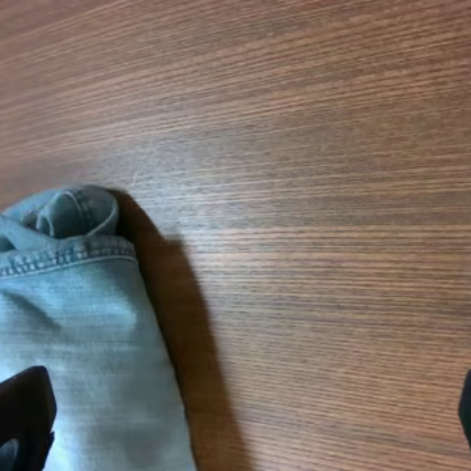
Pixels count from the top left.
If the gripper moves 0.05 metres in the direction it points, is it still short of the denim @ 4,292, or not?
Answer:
Yes
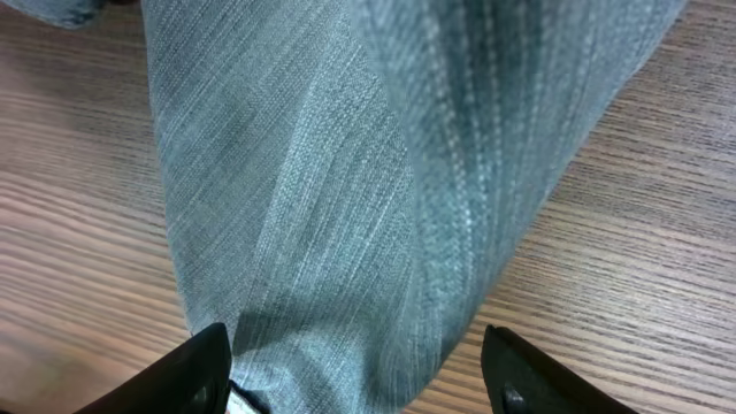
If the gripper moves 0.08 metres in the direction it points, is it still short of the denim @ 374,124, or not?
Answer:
No
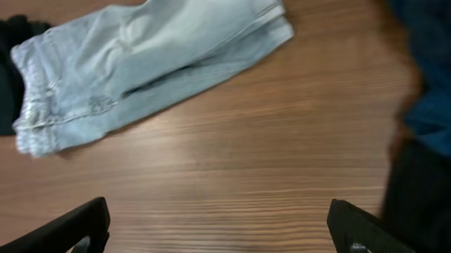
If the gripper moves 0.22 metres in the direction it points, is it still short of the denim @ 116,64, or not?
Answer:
Yes
